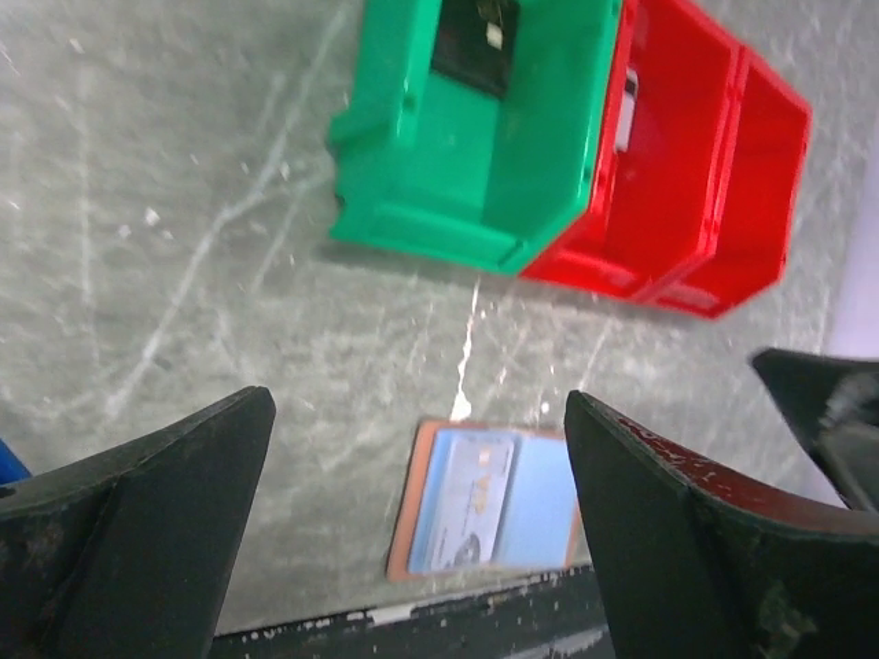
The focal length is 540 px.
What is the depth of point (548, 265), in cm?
32.7
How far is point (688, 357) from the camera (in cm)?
50.7
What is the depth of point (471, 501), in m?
0.358
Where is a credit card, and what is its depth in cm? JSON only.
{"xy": [481, 453], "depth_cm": 35.8}
